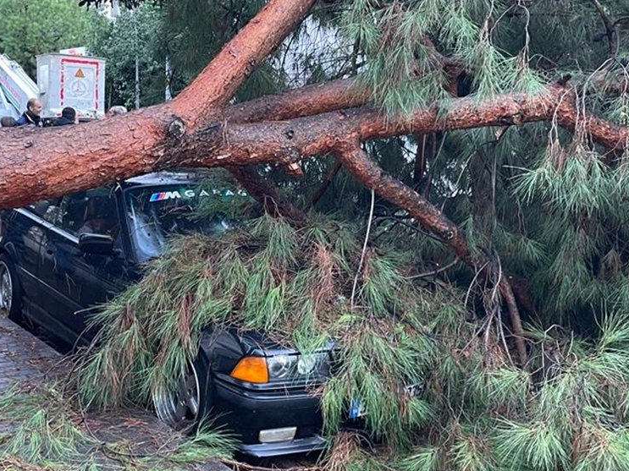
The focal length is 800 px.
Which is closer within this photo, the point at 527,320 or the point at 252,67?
the point at 252,67

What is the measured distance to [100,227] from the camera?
671 centimetres

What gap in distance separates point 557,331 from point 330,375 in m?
1.60

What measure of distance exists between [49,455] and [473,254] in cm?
293

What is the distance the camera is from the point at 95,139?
3.72m

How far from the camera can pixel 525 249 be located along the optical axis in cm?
542

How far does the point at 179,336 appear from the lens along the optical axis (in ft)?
16.2

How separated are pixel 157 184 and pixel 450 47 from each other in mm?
2979

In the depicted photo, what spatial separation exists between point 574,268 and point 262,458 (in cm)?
234

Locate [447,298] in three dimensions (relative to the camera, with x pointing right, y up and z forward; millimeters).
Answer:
(880, -420, 5268)

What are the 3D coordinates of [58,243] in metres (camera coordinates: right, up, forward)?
(-2.27, -0.07, 7.11)

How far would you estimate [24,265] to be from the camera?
25.5ft

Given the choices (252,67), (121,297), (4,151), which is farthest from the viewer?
(121,297)

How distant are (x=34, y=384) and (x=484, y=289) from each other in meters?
3.32

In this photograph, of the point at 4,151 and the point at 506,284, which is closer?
the point at 4,151

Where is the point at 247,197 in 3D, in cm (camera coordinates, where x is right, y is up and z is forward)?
(-49, 28, 587)

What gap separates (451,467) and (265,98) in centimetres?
249

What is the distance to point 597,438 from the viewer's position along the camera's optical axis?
3.88 meters

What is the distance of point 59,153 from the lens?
357cm

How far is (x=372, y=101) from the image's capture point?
4794 mm

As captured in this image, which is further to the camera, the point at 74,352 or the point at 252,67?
the point at 74,352

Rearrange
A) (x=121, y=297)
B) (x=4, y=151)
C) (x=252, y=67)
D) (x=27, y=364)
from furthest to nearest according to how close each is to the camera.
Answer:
(x=27, y=364) > (x=121, y=297) > (x=252, y=67) > (x=4, y=151)

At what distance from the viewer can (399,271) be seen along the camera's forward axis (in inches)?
207
